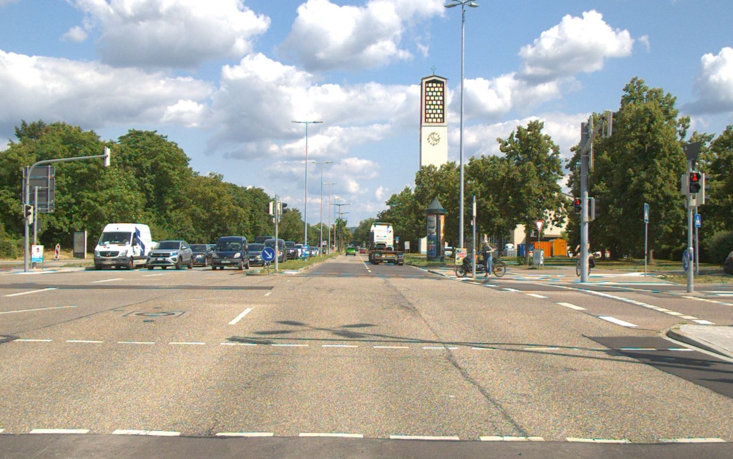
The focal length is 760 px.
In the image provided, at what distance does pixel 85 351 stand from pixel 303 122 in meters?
49.2

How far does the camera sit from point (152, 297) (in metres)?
18.2

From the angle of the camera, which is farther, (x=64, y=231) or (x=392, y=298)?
(x=64, y=231)

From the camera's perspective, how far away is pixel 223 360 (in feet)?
29.7

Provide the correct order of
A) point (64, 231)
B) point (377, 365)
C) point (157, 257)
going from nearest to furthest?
point (377, 365), point (157, 257), point (64, 231)

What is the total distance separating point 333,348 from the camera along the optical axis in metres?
10.1

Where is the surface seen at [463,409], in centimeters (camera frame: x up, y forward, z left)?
(-152, 675, -86)

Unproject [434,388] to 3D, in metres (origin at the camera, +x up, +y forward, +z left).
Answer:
(-1.54, 7.74, -0.70)

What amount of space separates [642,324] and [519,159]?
141 ft

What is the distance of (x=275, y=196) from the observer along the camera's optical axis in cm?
3546

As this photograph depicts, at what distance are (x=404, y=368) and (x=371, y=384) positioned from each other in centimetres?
98

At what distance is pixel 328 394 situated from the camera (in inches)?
294

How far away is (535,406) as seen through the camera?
705 centimetres

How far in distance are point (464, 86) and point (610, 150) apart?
20.2 metres

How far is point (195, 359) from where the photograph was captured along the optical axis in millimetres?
9037

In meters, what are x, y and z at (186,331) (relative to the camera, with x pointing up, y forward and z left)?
(-1.50, 11.73, 2.80)

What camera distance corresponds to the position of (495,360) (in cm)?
941

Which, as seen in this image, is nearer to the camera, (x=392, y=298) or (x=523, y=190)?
(x=392, y=298)

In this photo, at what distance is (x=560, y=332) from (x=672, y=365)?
3.00 metres

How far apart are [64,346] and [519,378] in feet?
19.5

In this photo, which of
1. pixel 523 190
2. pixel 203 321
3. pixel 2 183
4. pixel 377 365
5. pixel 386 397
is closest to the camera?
pixel 386 397

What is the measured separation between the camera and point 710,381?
8.26m

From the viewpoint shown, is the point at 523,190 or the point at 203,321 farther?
the point at 523,190
